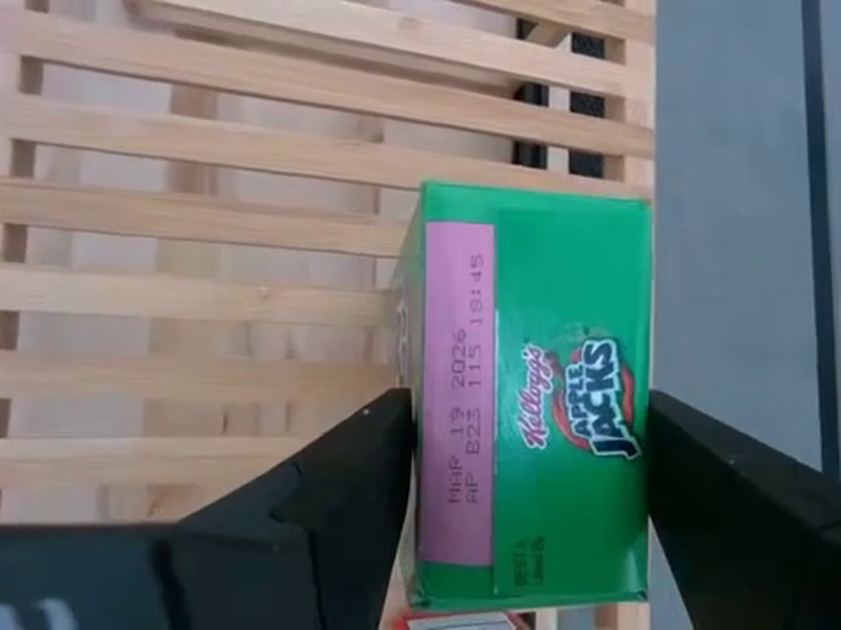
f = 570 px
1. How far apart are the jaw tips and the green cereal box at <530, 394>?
0.7 in
